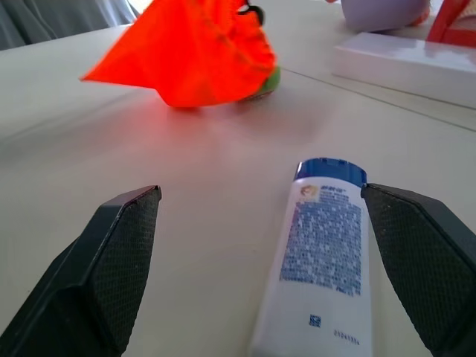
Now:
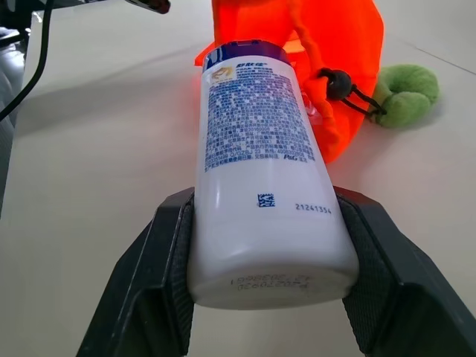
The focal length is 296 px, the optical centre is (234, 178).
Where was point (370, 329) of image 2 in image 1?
on the gripper
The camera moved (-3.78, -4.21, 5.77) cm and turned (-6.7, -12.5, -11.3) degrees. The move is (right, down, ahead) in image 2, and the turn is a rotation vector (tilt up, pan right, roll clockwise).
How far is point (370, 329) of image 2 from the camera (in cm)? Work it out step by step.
Same point in image 1: it moves with the camera, so can't triangulate
Estimated depth ≈ 6.5 cm
